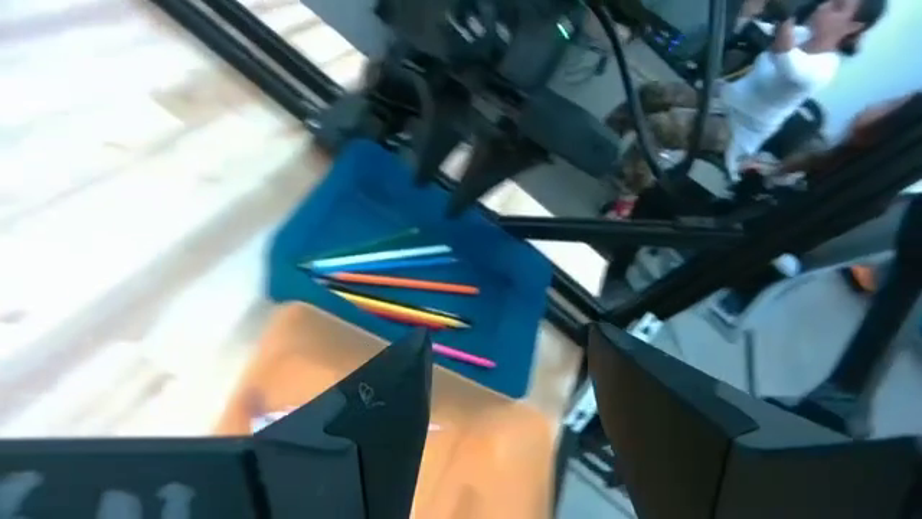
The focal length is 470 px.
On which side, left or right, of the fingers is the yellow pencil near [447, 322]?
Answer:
left
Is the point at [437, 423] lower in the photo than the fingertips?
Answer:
yes
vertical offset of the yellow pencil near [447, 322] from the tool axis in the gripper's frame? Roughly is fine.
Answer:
7in down
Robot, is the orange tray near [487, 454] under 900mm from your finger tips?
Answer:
yes
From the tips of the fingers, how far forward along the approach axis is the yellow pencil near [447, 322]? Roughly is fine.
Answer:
13in
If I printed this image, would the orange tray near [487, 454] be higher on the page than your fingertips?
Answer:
no
